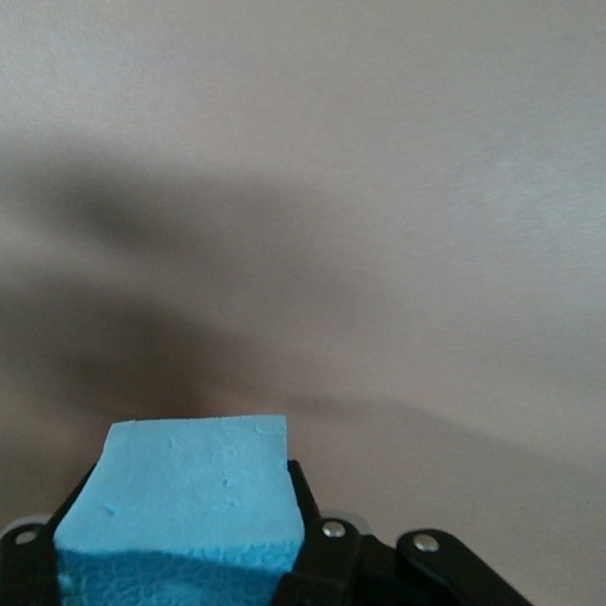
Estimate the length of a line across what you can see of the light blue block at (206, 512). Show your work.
True span ≈ 5.6 cm
Opposite edges: (64, 519), (297, 508)
Span in pixels = sqrt((297 - 64)^2 + (519 - 508)^2) = 233 px
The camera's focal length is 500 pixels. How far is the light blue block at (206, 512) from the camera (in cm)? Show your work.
Depth = focal length * true span / span in pixels = 500 * 5.6 / 233 = 12.0 cm
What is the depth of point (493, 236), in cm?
21.1
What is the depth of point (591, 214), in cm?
20.1
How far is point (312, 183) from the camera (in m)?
0.225
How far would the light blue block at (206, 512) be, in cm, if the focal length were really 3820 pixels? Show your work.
Depth = focal length * true span / span in pixels = 3820 * 5.6 / 233 = 91.8 cm
